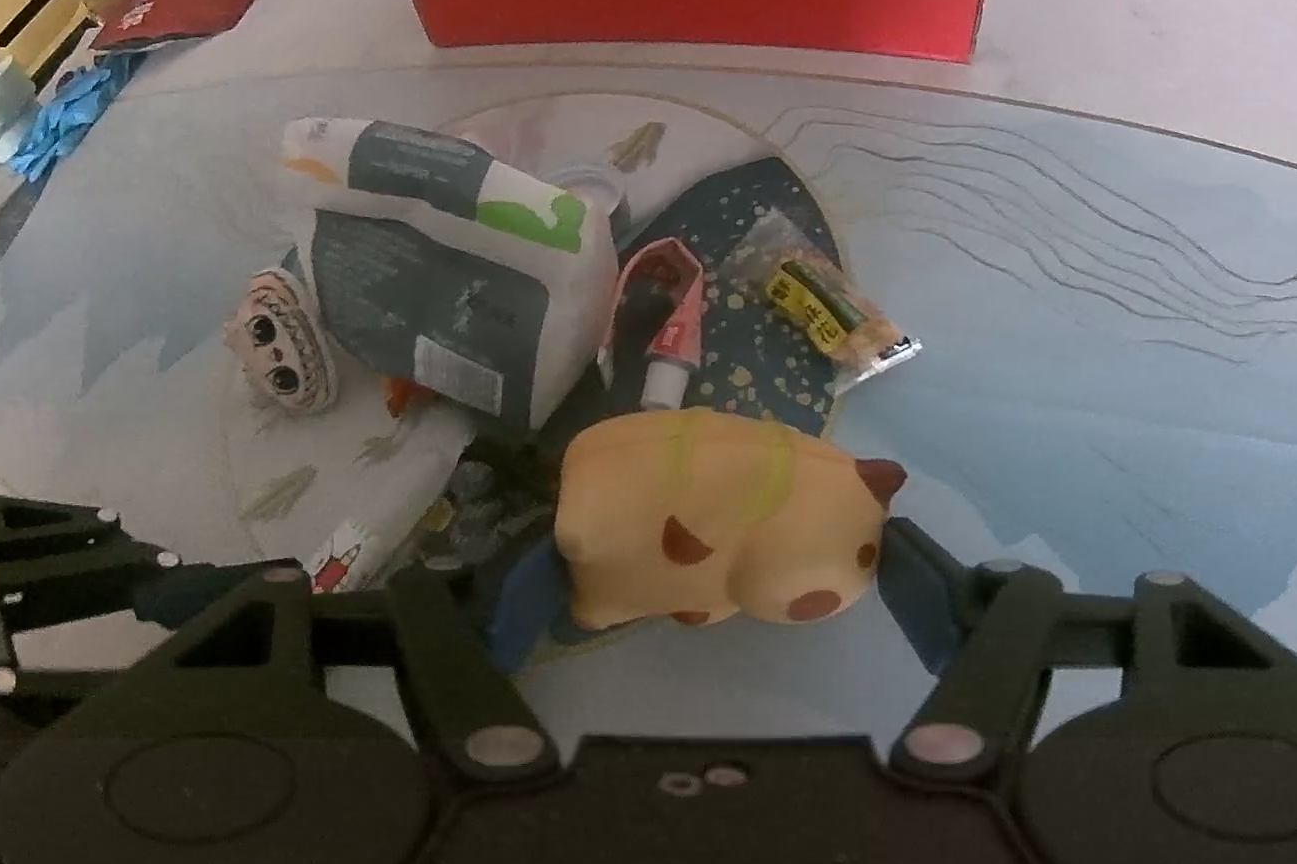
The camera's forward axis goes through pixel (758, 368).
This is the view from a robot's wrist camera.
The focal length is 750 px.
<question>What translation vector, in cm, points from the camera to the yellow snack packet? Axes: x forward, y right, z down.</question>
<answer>22.3, 3.0, -1.6</answer>
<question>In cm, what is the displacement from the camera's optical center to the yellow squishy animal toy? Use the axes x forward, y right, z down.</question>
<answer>13.1, -0.3, 3.0</answer>
